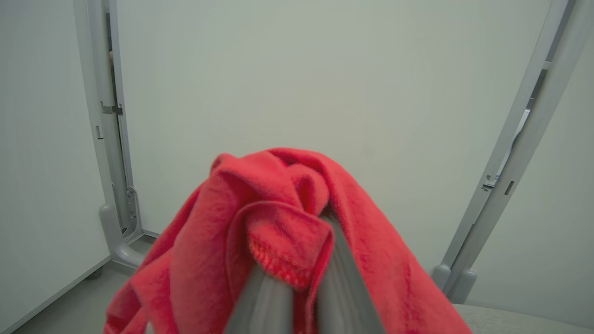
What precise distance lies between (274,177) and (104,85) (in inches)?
29.85

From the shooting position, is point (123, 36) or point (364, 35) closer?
point (364, 35)

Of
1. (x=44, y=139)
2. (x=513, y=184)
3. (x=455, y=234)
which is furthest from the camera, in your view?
(x=455, y=234)

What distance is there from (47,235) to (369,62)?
834 mm

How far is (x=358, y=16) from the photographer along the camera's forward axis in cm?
46.7

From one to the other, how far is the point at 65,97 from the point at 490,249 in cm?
108.4

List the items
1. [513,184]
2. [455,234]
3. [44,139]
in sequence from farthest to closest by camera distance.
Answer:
[455,234] > [513,184] > [44,139]

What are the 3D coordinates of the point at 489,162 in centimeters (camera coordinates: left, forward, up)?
(-45.2, 51.7, 1.0)

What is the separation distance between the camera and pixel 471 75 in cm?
46.7

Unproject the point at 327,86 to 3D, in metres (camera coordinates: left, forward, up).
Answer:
(-0.075, 0.532, 0.187)

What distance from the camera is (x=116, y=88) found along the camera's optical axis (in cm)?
63.8

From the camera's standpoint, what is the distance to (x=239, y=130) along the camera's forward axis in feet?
2.015

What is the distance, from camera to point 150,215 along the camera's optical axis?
0.777 metres

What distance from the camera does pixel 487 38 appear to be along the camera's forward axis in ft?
1.434

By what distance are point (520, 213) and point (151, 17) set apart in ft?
3.378

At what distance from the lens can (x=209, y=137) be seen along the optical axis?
64.0 centimetres

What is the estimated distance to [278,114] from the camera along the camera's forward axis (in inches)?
22.78

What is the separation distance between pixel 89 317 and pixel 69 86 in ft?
1.951

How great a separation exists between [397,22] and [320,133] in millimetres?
283

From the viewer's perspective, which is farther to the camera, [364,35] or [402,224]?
[402,224]

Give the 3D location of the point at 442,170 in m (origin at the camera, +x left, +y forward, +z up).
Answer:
(-0.353, 0.544, -0.011)

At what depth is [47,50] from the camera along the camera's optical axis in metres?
0.426

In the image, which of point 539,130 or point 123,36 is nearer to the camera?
point 539,130
